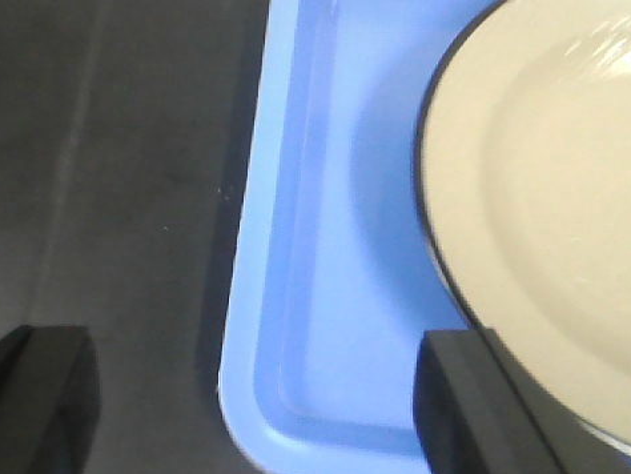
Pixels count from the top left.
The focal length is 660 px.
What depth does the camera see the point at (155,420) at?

289 millimetres

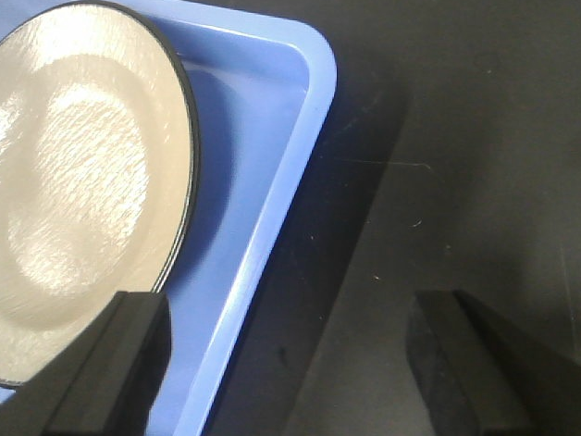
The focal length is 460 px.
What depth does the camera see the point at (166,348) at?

109 millimetres

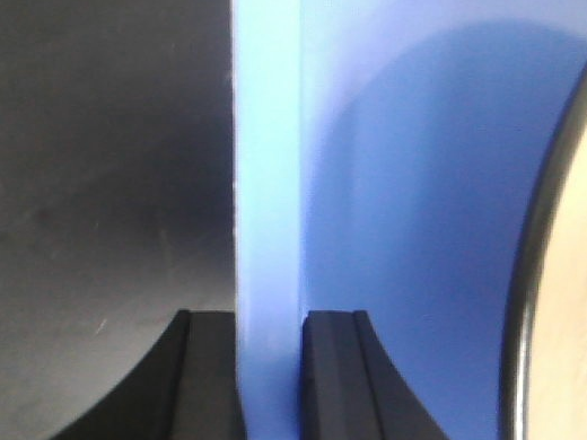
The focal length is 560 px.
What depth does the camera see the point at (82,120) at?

263 millimetres

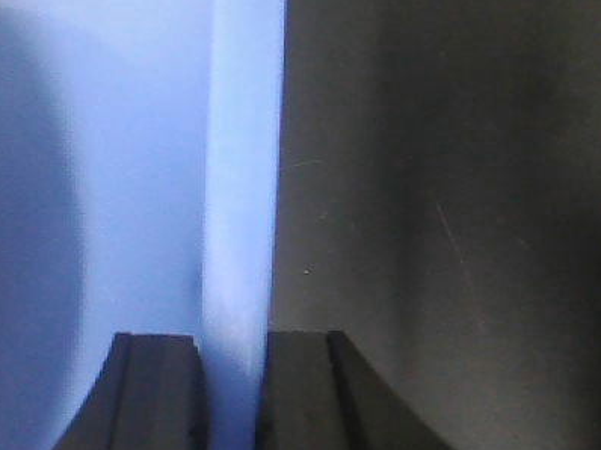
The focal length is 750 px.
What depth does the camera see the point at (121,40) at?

180 millimetres

